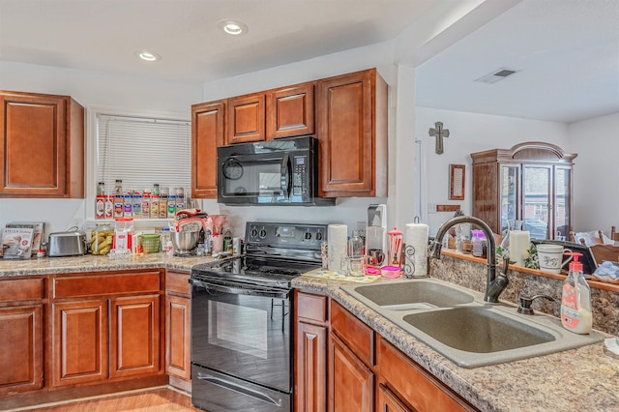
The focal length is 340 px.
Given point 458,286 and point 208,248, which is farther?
point 208,248

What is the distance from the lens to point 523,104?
161 inches

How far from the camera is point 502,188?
410 centimetres

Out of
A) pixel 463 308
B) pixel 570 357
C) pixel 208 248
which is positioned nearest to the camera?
pixel 570 357

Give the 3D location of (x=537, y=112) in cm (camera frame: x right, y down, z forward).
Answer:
(292, -120, 440)

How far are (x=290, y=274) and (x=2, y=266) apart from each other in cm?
185

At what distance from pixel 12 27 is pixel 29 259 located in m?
1.52

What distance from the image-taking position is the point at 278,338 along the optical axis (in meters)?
1.83

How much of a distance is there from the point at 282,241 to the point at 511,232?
4.85ft

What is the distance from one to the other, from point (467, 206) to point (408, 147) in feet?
8.95

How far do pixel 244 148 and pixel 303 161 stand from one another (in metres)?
0.48

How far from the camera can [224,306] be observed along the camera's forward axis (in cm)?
200

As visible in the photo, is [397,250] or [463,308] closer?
[463,308]

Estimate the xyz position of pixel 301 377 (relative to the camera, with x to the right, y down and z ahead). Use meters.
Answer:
(-0.04, 0.89, 1.79)

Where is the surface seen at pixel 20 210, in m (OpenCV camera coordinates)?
(-2.23, 0.03, 2.65)

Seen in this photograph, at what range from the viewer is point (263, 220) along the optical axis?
2.77m

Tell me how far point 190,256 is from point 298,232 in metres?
0.81

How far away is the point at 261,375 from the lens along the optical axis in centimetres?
189

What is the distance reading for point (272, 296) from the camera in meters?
1.85

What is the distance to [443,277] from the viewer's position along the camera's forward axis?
5.79ft

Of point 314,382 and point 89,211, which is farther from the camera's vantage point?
point 89,211

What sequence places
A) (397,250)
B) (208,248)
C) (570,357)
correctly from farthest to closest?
(208,248) → (397,250) → (570,357)

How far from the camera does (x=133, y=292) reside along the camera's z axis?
2.26 metres
